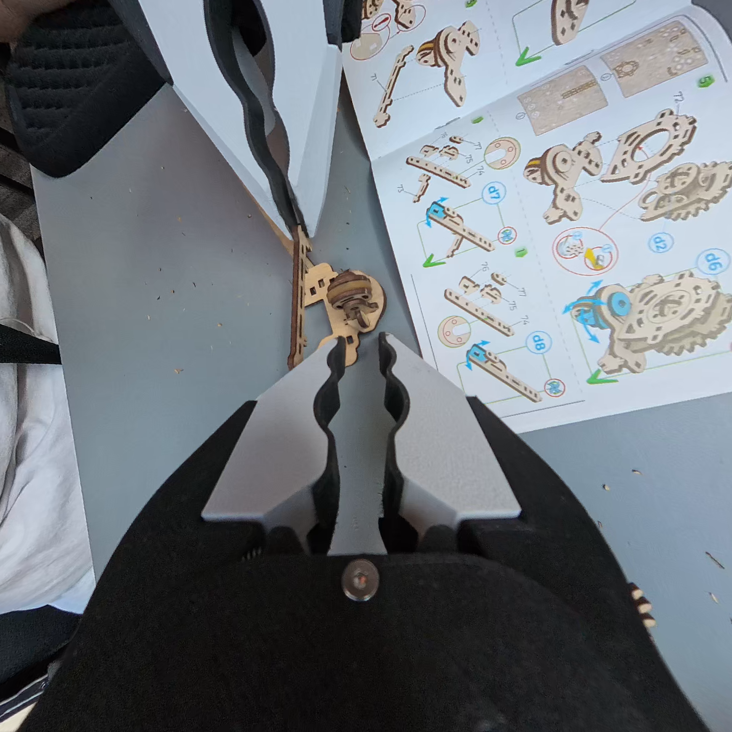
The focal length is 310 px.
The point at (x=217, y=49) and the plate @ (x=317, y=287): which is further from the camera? plate @ (x=317, y=287)
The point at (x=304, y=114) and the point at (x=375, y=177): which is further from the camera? point at (x=375, y=177)
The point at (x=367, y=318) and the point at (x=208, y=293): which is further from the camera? point at (x=208, y=293)
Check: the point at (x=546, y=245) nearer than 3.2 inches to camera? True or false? false
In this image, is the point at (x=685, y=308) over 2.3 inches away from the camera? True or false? true
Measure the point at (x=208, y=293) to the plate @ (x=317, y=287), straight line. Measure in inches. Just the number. 3.1
